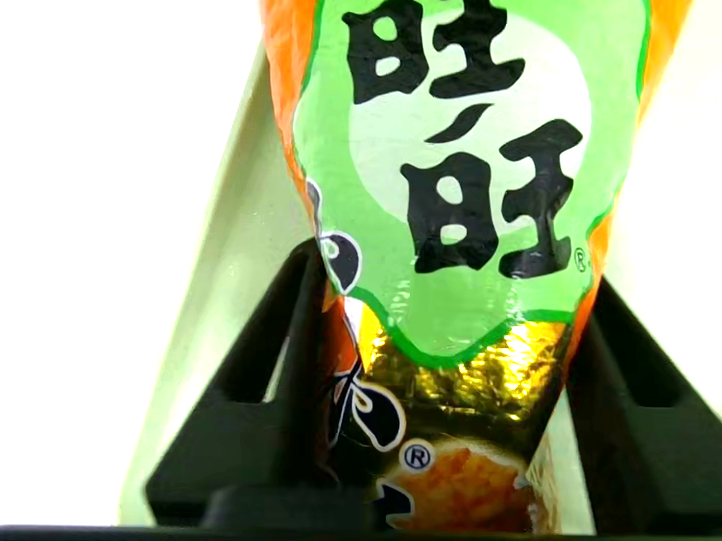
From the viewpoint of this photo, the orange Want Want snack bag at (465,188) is 8.1 centimetres away.
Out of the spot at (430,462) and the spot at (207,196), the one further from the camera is the spot at (207,196).
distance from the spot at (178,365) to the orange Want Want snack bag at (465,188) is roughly 11.6 centimetres
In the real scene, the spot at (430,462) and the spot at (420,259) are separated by 3.5 centimetres, point to point.
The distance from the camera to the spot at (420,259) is 8.1 centimetres.
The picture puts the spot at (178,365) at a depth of 15.8 centimetres.
